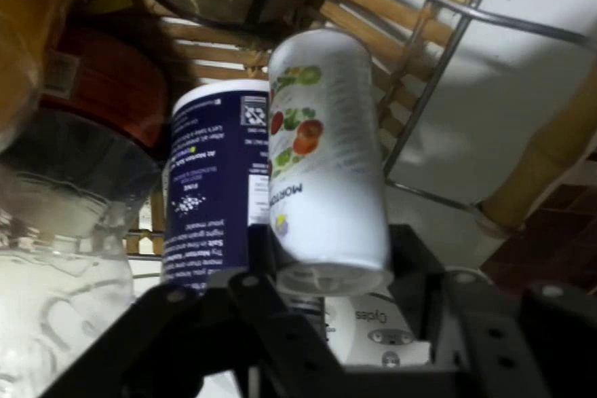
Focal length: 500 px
Q1. What's the actual width across the small white container? Report lengths in cm. Round it.
A1. 4 cm

Q2. Can you estimate how long the small white container is? Report lengths in cm. Round it.
A2. 10 cm

Q3. how far away is the navy canister from the camera in this shot
Report lengths in cm. Round it.
A3. 24 cm

